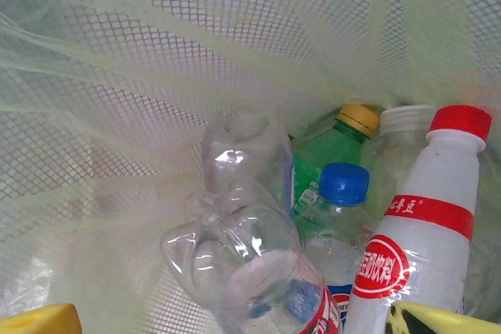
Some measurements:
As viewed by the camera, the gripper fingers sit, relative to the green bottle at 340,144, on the left.
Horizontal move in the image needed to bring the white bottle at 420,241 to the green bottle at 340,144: left.
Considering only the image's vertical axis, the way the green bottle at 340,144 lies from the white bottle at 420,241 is up.
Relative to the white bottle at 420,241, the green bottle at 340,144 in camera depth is farther.
